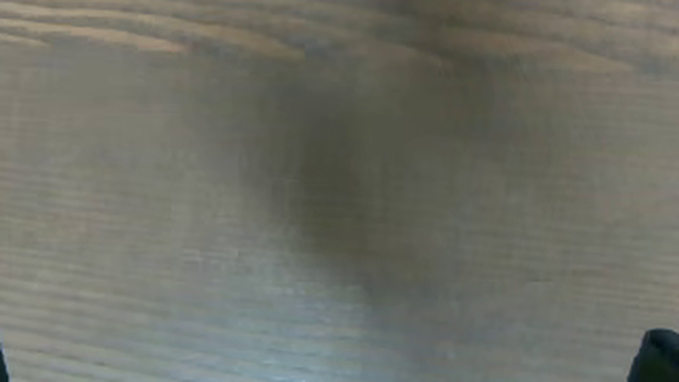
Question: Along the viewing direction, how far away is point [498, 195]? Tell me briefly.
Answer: The depth of point [498, 195] is 31.6cm.

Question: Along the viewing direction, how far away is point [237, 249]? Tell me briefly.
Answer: The depth of point [237, 249] is 31.5cm.

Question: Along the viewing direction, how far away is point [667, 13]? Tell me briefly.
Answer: The depth of point [667, 13] is 33.2cm.

